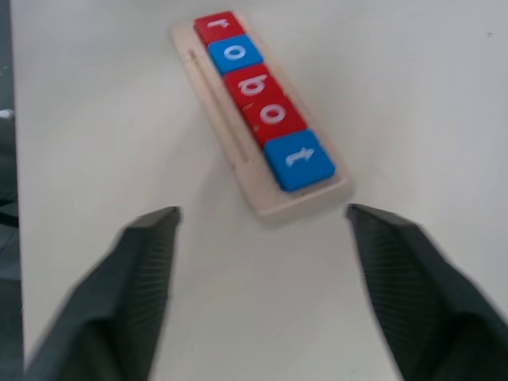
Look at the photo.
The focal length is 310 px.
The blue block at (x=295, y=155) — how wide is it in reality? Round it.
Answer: 3 cm
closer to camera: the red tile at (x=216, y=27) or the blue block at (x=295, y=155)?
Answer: the blue block
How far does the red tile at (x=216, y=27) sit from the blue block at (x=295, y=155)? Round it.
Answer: 12 cm
